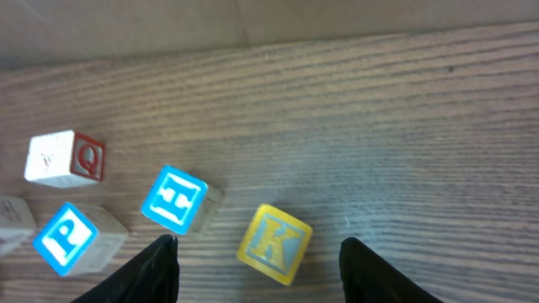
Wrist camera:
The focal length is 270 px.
Q1. Approaching the soccer-ball block at 66,154 to sweep it over to the blue-bordered cube at 182,202: come at it from the right or left, in camera terms? Return JSON.
A1. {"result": "left"}

Q2. Is it wrong to say that the soccer-ball block at 66,154 sits right of the blue-bordered cube at 182,202 from the camera's point of view? Return JSON.
A2. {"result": "yes"}

